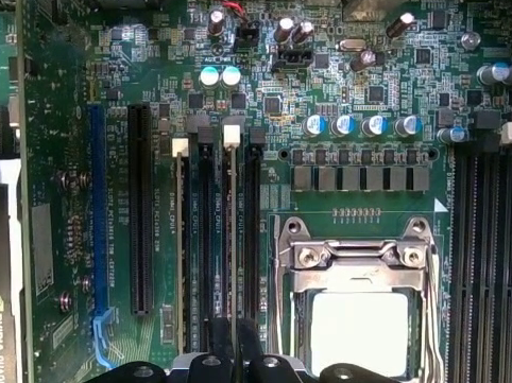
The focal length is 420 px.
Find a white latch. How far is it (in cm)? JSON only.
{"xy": [229, 136], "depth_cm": 16.6}
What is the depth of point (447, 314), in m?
0.189
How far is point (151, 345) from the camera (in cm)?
19.0
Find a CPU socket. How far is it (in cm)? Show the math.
Location: (357, 311)
Endpoints: (276, 305), (438, 305)
Span in the image = 438 − 276 = 162 px
Real span ≈ 7.2 cm
Depth = focal length × real span ÷ span in the image = 420 × 7.2 ÷ 162 = 18.7 cm
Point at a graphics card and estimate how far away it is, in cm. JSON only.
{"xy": [0, 335], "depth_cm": 11.8}
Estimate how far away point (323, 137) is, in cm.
18.4
